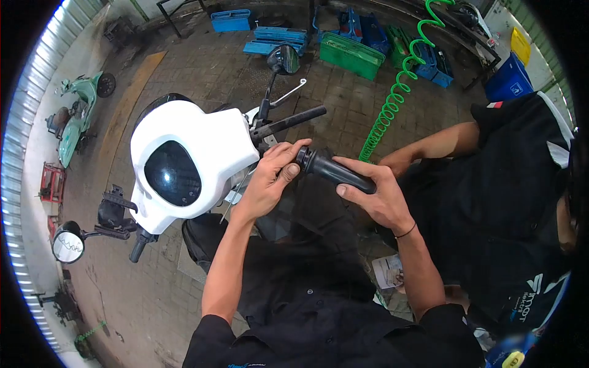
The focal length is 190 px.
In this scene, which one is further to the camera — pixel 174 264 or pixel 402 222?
pixel 174 264

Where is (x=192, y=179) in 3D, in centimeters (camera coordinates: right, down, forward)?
(-19.2, -0.6, 32.3)

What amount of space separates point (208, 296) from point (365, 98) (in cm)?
164.0

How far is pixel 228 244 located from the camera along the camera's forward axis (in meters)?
0.313

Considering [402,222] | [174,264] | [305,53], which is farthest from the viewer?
[305,53]

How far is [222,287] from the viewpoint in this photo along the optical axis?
30.0cm

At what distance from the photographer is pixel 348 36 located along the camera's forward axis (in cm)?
128.4

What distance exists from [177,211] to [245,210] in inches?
6.39

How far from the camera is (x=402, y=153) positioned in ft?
1.394

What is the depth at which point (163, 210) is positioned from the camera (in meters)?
0.324

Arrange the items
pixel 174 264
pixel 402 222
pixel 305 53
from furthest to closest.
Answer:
pixel 305 53 → pixel 174 264 → pixel 402 222

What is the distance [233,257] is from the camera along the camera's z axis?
0.317 meters

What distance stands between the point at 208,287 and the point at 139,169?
0.890 feet

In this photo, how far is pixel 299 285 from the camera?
0.410 m

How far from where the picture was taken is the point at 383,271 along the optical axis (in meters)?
0.621

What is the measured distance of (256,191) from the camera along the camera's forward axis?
29.5 centimetres

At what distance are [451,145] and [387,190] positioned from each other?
293 millimetres

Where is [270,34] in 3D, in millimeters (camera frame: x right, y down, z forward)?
(-227, -1449, 1439)

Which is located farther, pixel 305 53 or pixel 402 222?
pixel 305 53

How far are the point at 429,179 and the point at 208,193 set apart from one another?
0.545 metres

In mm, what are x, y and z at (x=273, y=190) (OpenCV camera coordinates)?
(-30, 12, 295)

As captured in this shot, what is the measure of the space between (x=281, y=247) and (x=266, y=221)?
0.523m
